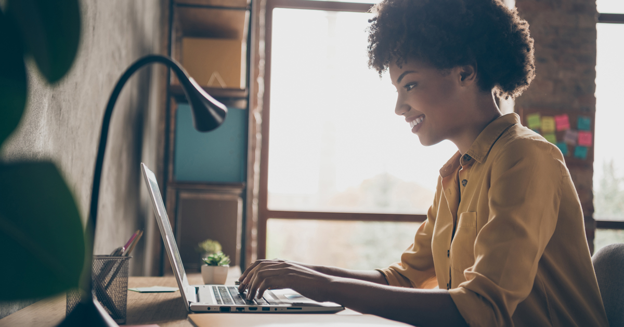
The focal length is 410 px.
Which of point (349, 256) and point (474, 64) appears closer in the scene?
point (474, 64)

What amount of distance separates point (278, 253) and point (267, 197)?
0.39 m

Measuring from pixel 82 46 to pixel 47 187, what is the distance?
42 cm

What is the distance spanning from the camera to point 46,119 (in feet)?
3.11

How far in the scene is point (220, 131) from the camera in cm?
201

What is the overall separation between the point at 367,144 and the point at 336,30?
2.73ft

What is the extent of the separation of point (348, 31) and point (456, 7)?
189 centimetres

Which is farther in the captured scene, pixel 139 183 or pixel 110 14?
pixel 139 183

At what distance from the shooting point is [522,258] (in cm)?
76

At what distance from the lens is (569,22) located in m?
2.84

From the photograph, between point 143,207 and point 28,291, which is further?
point 143,207

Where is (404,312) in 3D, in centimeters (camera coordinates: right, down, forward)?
(18, 28, 79)

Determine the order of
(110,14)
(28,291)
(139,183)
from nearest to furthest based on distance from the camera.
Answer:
1. (28,291)
2. (110,14)
3. (139,183)

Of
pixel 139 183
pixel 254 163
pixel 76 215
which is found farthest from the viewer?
pixel 254 163

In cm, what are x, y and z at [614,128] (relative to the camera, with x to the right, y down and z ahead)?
(217, -25, 296)

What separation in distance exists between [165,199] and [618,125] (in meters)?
3.10

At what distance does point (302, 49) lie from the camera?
287 centimetres

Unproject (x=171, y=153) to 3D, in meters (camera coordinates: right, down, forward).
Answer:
(-0.84, -0.06, 2.50)

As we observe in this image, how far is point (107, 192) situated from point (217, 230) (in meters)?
0.77

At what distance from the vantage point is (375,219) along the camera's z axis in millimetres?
2793

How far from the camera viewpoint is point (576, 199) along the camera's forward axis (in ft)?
2.87

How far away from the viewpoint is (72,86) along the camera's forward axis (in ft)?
3.56

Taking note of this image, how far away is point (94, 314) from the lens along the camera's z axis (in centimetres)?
57
